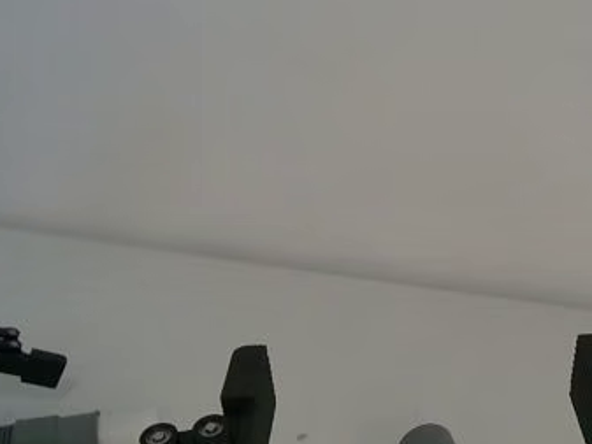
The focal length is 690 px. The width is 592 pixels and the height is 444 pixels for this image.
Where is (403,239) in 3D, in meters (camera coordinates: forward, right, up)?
(0.469, 0.073, -0.012)

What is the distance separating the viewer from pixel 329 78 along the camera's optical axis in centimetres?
43.5

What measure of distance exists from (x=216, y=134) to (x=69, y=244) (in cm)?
15.2

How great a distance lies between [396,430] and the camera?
357 mm

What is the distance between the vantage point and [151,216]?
0.54 m

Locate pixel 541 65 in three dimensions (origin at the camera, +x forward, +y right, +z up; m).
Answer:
(0.384, 0.139, 0.089)

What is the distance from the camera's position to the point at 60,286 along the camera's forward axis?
0.49 metres

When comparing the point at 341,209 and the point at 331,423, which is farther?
the point at 341,209

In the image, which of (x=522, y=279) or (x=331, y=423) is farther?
(x=522, y=279)

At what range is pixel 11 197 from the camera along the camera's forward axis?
22.52 inches

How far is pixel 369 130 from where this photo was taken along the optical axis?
1.448ft

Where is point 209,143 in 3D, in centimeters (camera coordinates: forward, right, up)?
(48.9, -5.7, 5.3)

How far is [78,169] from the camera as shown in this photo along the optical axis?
1.762 ft

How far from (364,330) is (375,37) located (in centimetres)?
17.9

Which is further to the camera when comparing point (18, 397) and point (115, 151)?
point (115, 151)

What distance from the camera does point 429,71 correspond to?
1.342 feet

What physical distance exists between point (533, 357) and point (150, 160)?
11.66 inches

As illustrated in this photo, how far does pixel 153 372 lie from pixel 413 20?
25.3 cm

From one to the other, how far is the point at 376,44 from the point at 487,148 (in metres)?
0.09

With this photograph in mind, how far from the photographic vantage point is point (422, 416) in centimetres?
36.5
